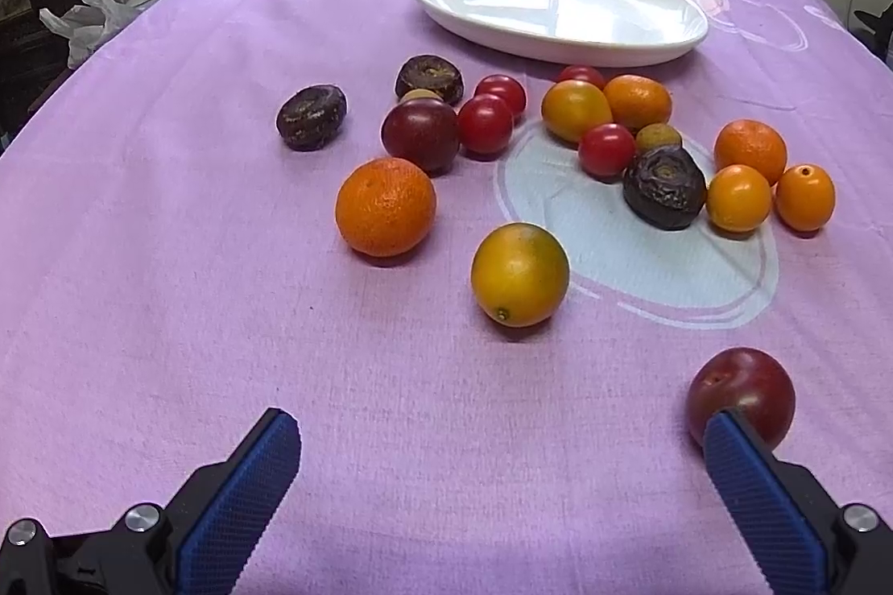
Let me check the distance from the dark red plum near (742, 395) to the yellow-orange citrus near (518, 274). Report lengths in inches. 3.5in
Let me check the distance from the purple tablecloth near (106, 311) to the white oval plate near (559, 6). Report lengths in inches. 16.5in
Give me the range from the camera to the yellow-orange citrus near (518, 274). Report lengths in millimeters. 177mm
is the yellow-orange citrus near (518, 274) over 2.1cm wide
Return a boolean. true
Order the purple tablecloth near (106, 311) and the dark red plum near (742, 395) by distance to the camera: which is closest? the dark red plum
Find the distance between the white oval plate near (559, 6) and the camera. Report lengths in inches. 15.9in
